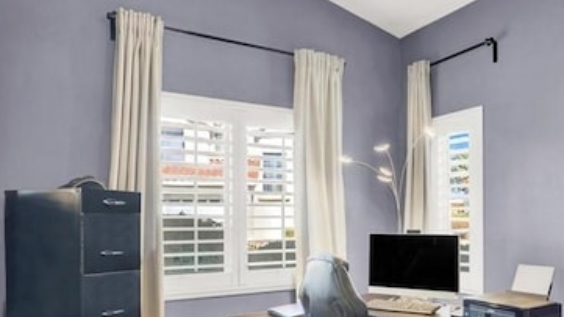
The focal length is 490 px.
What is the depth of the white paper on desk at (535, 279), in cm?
264.1
